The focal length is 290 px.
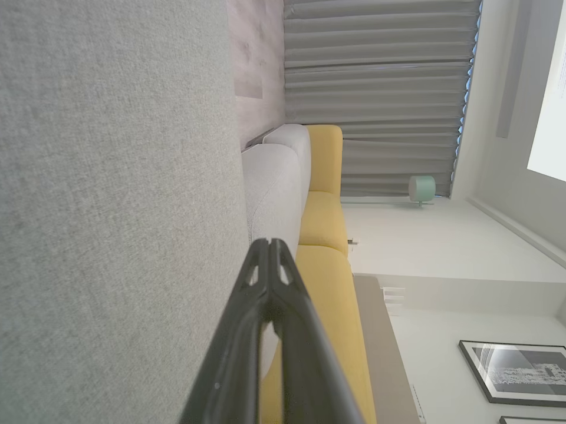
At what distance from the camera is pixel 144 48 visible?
0.18 metres

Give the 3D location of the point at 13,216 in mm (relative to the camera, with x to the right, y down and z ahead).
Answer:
(-103, 1, 101)

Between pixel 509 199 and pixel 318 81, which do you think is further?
pixel 318 81

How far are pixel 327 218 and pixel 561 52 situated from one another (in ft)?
7.24

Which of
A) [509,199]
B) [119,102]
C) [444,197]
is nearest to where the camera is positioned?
[119,102]

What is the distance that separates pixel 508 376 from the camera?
5.034 feet

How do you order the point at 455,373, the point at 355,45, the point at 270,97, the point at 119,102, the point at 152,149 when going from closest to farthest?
the point at 119,102, the point at 152,149, the point at 455,373, the point at 270,97, the point at 355,45

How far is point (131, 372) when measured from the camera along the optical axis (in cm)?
16.4

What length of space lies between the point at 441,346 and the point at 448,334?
0.471 feet

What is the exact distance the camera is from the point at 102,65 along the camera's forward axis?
144 millimetres

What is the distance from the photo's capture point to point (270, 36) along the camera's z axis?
2542 millimetres

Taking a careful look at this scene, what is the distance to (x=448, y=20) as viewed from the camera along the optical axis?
3.09m

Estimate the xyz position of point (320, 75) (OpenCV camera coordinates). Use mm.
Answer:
(433, -1600, 3439)

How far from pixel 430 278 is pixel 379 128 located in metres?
2.13

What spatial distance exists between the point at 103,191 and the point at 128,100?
5.7cm

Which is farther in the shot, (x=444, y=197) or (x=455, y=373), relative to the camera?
(x=444, y=197)

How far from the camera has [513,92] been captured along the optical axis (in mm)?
2931

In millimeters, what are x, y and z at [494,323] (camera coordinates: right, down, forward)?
(1426, 754, 1939)

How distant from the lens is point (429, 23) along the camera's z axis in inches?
123.06

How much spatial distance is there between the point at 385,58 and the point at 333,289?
2.98 metres

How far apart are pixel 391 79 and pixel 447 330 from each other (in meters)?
2.72

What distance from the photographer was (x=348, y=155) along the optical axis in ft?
12.13

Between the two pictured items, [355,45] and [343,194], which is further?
[343,194]
